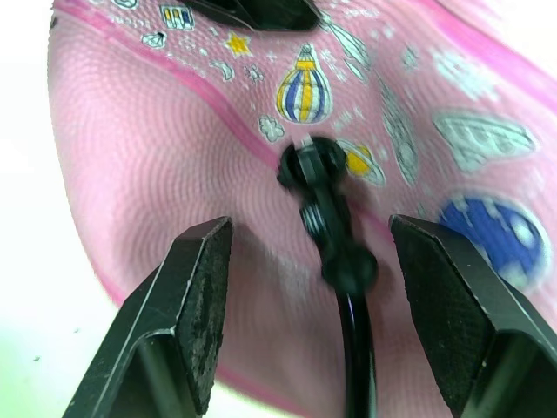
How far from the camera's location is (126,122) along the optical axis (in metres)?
0.097

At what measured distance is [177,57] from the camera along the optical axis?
0.109 meters

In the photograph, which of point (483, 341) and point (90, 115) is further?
point (90, 115)

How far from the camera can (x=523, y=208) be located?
2.95 inches

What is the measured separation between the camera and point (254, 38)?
0.374 ft

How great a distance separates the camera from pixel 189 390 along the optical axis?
0.063 m

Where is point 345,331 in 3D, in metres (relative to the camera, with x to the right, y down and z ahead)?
(0.018, 0.035, 0.095)

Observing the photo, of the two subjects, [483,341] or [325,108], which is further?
[325,108]

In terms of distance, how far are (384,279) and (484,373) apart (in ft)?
0.144

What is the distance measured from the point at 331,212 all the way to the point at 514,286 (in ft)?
0.156

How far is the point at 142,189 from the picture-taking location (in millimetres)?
94

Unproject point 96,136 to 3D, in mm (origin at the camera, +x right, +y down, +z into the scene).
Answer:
(-52, -20, 96)

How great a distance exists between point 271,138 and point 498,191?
0.225 ft

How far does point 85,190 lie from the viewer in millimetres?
93

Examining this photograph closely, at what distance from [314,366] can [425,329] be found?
34mm

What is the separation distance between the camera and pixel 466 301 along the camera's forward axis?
0.210 ft

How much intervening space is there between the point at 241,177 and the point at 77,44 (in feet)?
0.206

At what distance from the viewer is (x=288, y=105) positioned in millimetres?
118

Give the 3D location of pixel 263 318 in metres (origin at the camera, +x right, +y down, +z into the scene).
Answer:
(-0.005, 0.034, 0.103)

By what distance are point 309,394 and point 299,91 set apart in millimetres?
96
